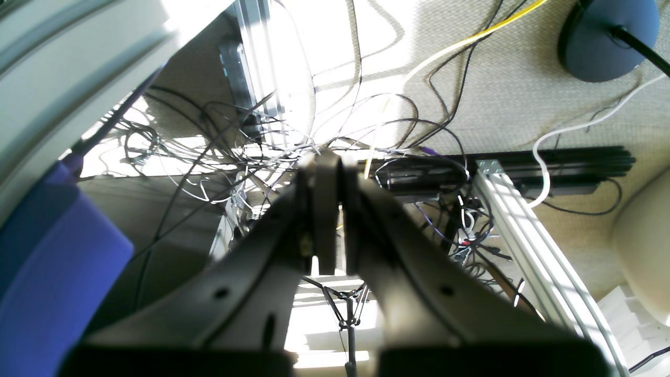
Tell me if the spot at pixel x=429, y=150 is nearer to the camera than 17 in. Return JSON.
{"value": false}
Can you measure the silver aluminium rail @ x=528, y=235 to the spot at pixel x=429, y=150 in inches? Return JSON.
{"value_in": 11.4}
What depth does the camera see the silver aluminium rail @ x=528, y=235 at in inches? Return JSON.
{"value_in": 23.1}
Is the spot at pixel x=315, y=192 less than 4.8 in away from where the picture was taken? Return JSON.
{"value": true}
